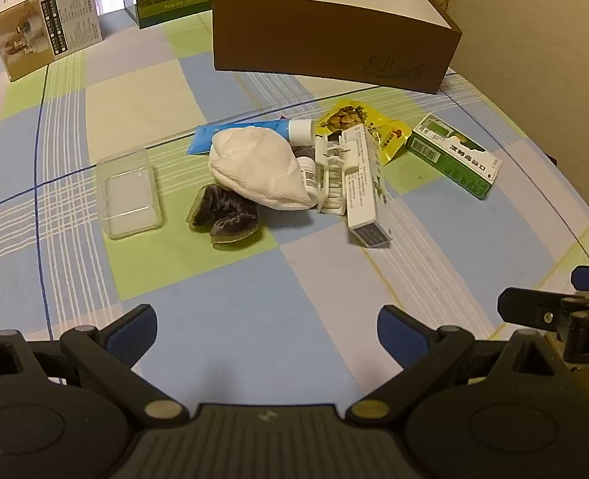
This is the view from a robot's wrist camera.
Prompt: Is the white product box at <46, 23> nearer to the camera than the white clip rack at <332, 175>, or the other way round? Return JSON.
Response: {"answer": "white clip rack"}

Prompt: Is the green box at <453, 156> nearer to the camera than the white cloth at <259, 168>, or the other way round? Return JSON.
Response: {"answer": "white cloth"}

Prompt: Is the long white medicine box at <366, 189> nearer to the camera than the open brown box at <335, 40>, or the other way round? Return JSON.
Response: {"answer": "long white medicine box"}

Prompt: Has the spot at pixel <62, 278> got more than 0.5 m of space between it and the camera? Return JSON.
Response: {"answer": false}

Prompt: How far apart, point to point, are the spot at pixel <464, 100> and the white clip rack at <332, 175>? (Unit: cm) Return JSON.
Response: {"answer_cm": 33.7}

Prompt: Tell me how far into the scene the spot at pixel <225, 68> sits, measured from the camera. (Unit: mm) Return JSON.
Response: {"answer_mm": 453}

